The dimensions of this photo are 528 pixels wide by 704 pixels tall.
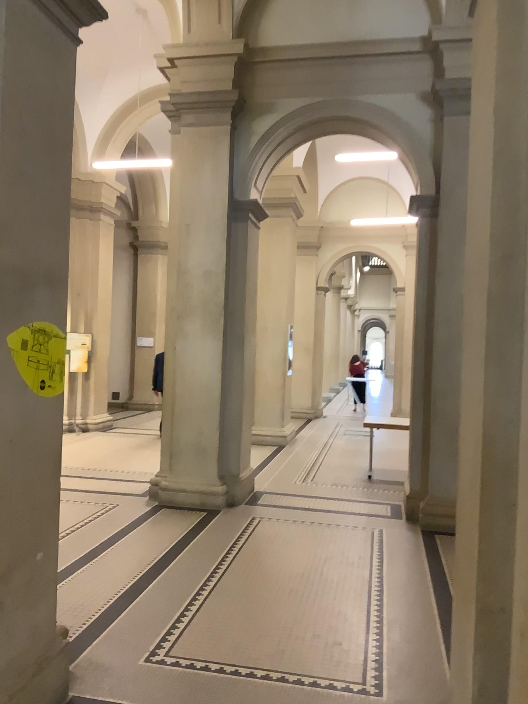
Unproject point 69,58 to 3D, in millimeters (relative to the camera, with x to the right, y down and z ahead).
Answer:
(-855, -1263, 2586)

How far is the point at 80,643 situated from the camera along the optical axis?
3197mm

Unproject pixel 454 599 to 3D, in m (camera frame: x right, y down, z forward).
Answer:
(0.69, 0.93, 2.13)

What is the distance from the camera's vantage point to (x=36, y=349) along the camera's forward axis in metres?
2.39

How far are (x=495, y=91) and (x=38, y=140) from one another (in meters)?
1.75

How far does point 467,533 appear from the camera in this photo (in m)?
1.91

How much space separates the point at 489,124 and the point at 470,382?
82cm

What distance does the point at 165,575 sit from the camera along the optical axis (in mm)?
4176

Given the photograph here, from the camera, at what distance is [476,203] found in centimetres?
188

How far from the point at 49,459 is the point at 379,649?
211 cm

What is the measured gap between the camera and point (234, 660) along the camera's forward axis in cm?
309

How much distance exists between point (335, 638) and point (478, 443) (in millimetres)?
2058

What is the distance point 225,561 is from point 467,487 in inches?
117

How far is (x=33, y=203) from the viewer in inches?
93.7

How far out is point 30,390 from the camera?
2.39 meters

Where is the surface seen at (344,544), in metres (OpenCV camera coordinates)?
(0.68, 1.68, 4.93)

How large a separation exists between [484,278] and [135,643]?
269cm

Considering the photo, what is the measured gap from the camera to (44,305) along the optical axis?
8.00 feet
